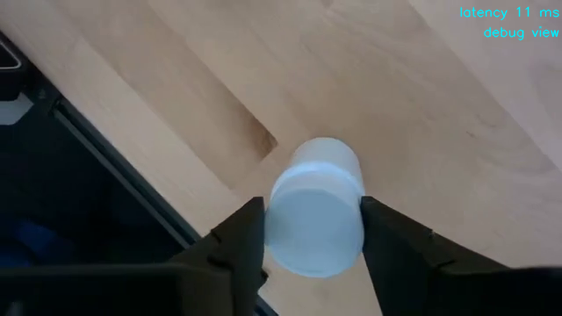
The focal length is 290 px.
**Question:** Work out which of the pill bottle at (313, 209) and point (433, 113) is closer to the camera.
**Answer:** pill bottle at (313, 209)

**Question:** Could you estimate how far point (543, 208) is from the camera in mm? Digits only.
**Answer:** 144

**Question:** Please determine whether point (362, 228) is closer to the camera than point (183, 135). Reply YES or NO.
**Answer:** YES

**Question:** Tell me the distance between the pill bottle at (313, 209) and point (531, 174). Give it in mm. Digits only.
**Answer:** 124

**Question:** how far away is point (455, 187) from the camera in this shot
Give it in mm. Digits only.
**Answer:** 152

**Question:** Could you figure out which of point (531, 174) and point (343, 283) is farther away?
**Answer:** point (343, 283)

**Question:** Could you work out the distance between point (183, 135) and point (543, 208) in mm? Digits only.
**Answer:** 207

